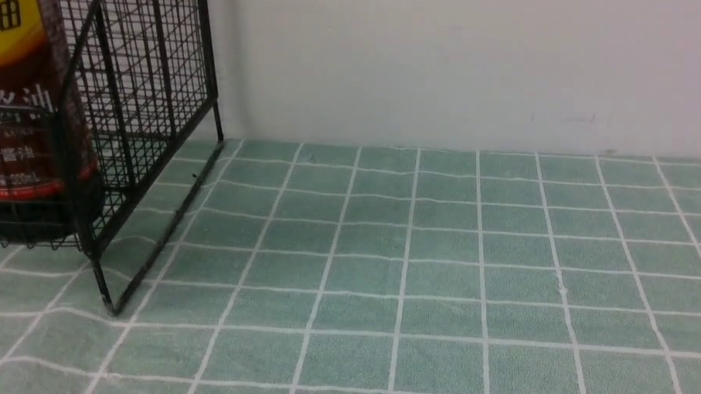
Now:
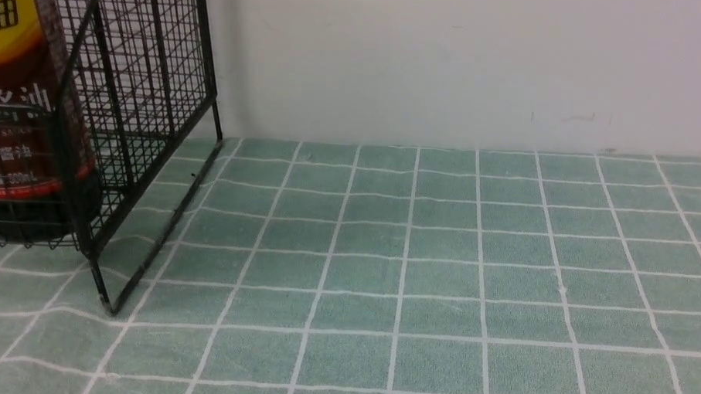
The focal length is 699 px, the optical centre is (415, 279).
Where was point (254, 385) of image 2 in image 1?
[256, 385]
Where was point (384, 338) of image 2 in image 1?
[385, 339]
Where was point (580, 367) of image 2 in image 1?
[580, 368]
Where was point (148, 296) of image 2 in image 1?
[150, 296]
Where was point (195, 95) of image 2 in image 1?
[196, 96]
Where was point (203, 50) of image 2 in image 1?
[204, 51]
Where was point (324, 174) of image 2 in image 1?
[325, 175]
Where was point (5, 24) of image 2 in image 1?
[7, 25]
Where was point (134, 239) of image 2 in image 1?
[135, 239]
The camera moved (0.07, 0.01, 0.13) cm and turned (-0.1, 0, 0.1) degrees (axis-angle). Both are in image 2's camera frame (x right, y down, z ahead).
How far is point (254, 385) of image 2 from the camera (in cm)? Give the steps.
Same point in image 1: (256, 385)
Lens distortion: small
Without the rotation = (256, 385) rotated by (0.1, 0, -0.1) degrees = (256, 384)
Disparity in x = 256 - 254 = 2 px, too small to triangulate
Depth ≈ 34.0 cm
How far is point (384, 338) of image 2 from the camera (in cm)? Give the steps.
Same point in image 1: (385, 339)
Lens distortion: small
Without the rotation = (385, 339) rotated by (0.1, 0, -0.1) degrees = (385, 338)
Disparity in x = 385 - 384 = 1 px, too small to triangulate
Depth ≈ 37.1 cm
